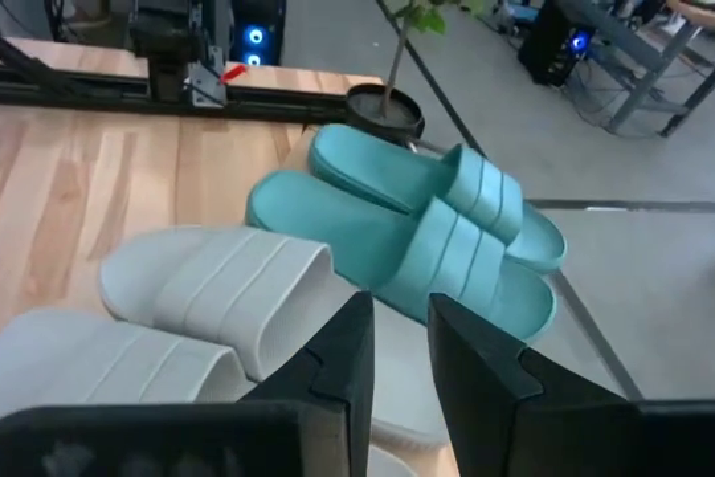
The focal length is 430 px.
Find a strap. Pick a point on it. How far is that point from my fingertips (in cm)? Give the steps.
Where the fingertips would meet: pixel (411, 308), depth: about 10.9 cm
Strap: pixel (456, 253), depth: about 32.1 cm
Forward = object depth - fingertip depth = 32.1 - 10.9 = 21.2 cm
Right of the fingertips: about 5.3 cm
Down from the fingertips: about -0.5 cm
Straight-line distance = sqrt(forward^2 + right^2 + down^2) = sqrt(21.2^2 + 5.3^2 + (-0.5)^2) = 21.9 cm
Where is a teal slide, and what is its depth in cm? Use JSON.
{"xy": [408, 257], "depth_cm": 31.3}
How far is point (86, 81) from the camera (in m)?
0.649
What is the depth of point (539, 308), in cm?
34.2
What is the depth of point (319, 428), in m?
0.045
